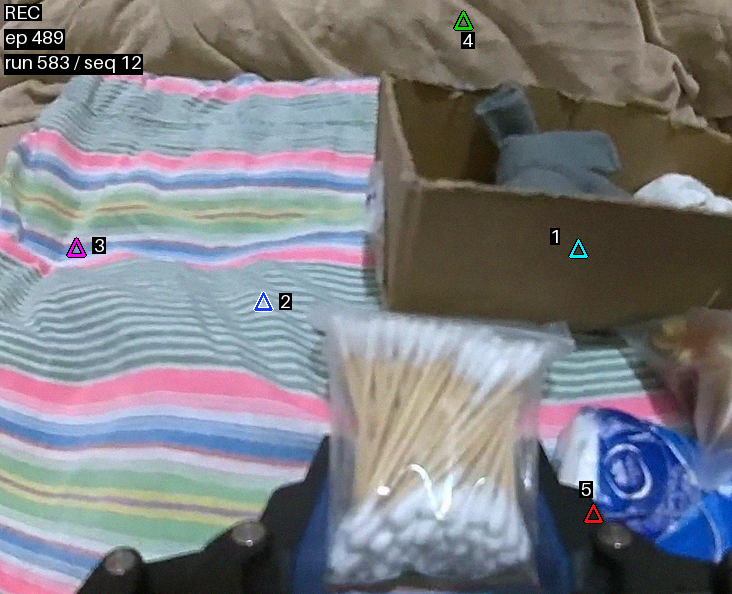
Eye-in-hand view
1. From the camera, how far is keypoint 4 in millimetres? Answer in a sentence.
It's roughly 326 mm from the lens.
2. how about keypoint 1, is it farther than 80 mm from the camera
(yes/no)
yes
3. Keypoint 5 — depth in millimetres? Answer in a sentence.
I'd say 74 mm.
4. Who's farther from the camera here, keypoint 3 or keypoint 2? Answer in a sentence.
I'd go with keypoint 3.
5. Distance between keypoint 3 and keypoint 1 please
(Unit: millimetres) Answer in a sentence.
They're about 263 mm apart.
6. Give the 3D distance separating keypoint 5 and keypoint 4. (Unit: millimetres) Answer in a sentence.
That's roughly 380 mm.
